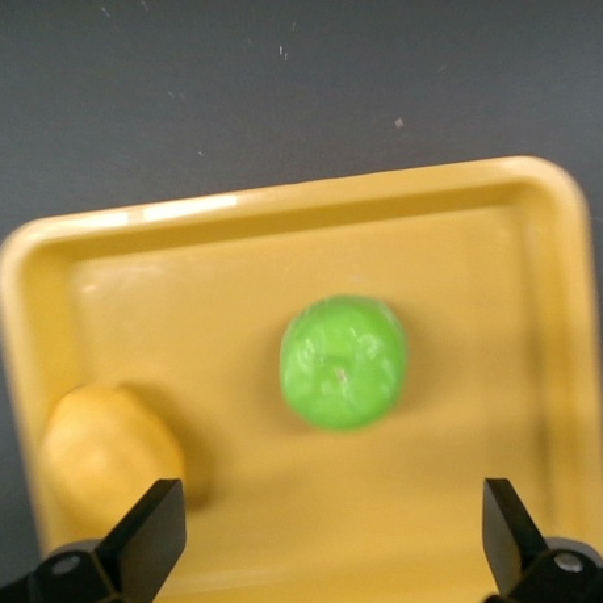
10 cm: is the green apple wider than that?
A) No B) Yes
A) No
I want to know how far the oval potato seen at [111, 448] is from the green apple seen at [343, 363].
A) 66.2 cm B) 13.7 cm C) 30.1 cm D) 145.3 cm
B) 13.7 cm
